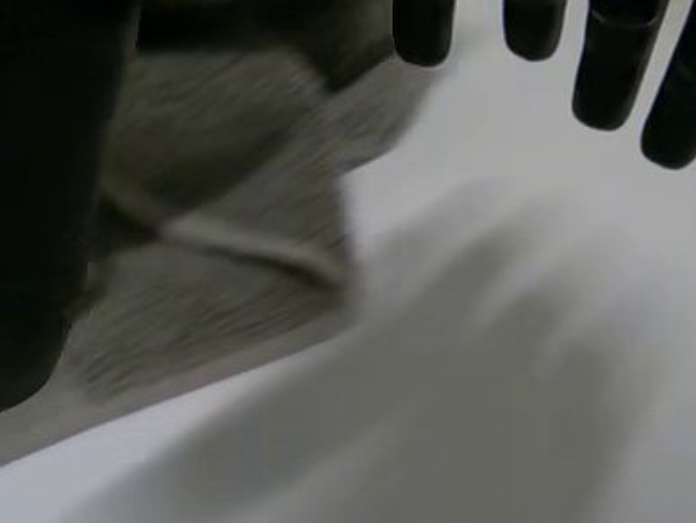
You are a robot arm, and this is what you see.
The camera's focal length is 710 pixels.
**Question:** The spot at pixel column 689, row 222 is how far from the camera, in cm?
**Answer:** 34.3cm.

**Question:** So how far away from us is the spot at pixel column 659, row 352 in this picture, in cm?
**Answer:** 28.1cm.

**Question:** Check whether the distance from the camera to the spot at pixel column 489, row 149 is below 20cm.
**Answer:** Nope.

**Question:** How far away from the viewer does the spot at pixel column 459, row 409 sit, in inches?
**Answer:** 9.9in.

